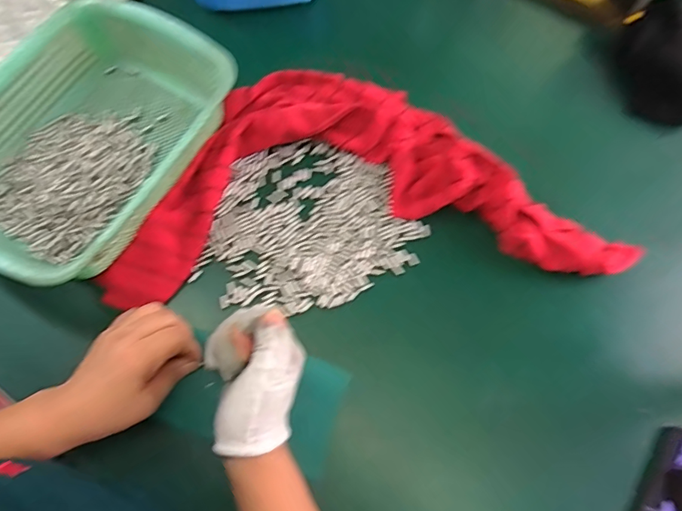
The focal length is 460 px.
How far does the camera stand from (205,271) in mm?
477

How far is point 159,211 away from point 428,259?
28.5 centimetres

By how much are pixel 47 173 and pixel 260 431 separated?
1.181ft

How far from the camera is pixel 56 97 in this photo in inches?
20.10

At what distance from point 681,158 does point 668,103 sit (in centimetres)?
7.0

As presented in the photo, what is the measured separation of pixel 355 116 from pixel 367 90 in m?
0.039

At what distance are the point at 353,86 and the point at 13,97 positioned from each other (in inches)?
14.19

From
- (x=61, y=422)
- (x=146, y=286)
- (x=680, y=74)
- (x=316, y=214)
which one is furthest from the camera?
(x=680, y=74)

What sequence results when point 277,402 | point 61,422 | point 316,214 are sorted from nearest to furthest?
point 277,402 → point 61,422 → point 316,214

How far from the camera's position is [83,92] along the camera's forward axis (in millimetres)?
534

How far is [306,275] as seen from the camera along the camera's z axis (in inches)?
18.95

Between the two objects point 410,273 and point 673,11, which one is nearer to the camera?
point 410,273

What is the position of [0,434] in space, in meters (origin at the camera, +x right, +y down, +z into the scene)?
(-0.268, 0.141, 0.354)

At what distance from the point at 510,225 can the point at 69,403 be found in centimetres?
43.6

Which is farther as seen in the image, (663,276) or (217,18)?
(217,18)

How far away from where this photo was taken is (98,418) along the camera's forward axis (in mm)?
366

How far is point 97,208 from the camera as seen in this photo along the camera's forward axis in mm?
467

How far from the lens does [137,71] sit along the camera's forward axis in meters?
0.544

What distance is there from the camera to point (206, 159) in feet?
1.621

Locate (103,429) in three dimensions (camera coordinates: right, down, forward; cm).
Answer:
(-19.5, 14.3, 37.2)

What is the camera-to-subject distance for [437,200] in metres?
0.509

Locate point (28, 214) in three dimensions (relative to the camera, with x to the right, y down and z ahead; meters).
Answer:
(-0.320, -0.042, 0.465)

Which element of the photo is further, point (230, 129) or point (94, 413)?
point (230, 129)
